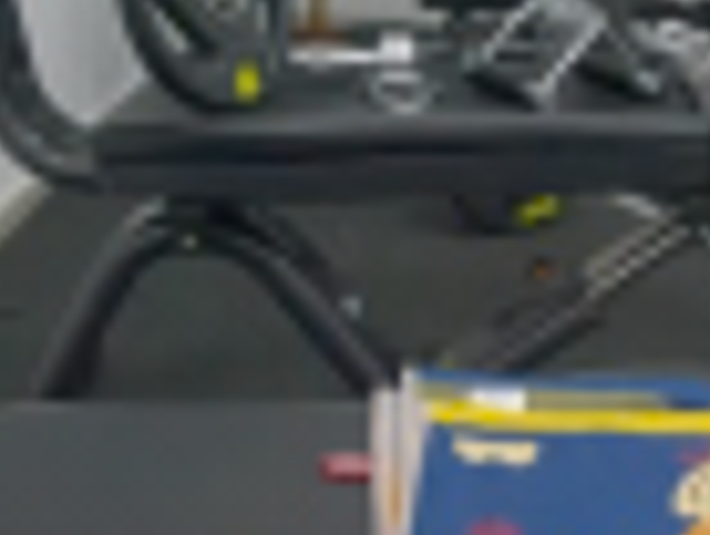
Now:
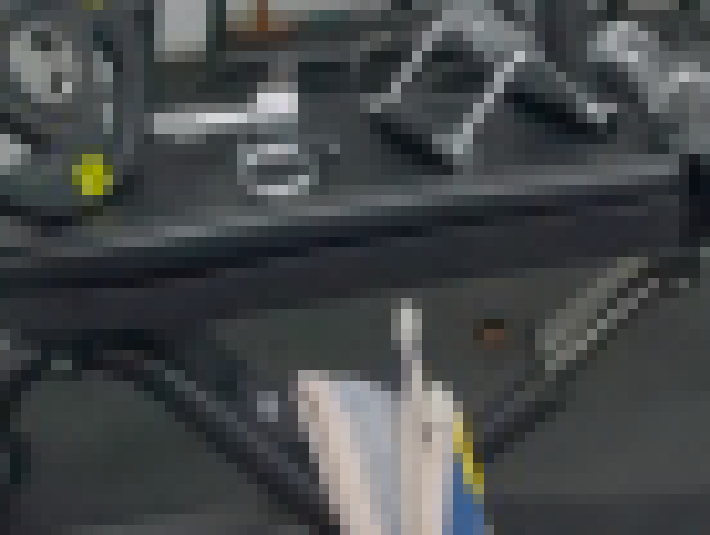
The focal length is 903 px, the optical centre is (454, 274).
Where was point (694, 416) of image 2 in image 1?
hidden
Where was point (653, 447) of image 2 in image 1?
hidden
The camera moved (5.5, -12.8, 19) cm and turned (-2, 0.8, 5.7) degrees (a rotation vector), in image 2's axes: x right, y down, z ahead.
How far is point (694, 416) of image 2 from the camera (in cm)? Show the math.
Match in image 1: hidden, so can't triangulate
Depth ≈ 146.0 cm
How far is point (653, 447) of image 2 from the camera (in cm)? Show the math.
Match in image 1: hidden, so can't triangulate
Depth ≈ 139.3 cm
